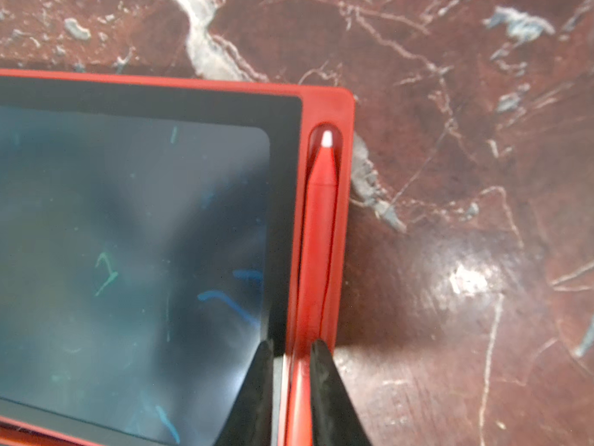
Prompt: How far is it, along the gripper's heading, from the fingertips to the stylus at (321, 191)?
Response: Roughly 16 mm

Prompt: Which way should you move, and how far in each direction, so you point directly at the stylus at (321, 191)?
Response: 9 mm to the right, 48 mm up

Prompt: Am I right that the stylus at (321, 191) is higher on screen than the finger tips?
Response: Yes

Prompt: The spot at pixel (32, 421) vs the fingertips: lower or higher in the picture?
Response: Lower

